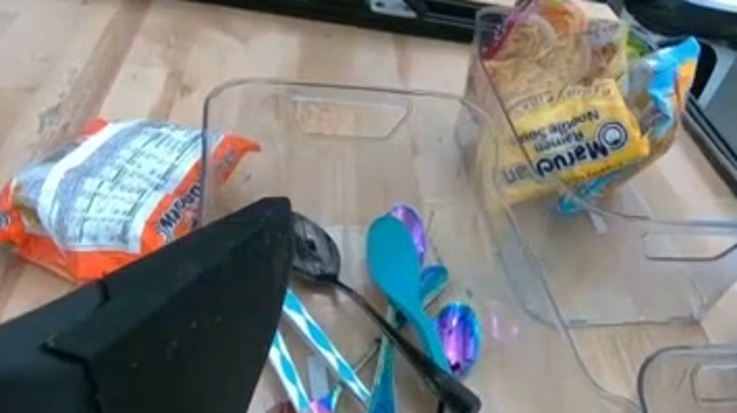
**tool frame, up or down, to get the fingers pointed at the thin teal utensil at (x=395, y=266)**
down

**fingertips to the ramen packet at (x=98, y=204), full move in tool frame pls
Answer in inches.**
8.0 in left, 4.6 in down, 8.8 in forward

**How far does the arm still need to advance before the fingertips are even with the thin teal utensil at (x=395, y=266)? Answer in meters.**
approximately 0.251 m

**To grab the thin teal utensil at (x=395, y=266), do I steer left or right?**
left

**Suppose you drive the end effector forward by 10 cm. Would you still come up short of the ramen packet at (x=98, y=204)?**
yes

